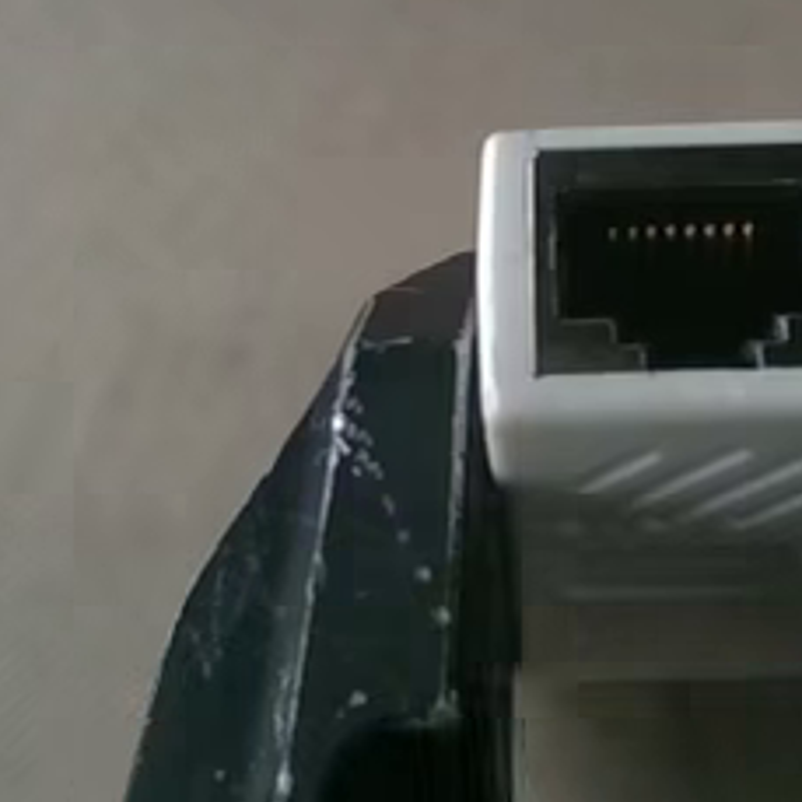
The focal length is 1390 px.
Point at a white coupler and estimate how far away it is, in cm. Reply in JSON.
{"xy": [695, 443], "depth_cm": 6.9}
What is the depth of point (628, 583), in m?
0.075
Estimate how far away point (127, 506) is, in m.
0.101
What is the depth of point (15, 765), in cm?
9.0
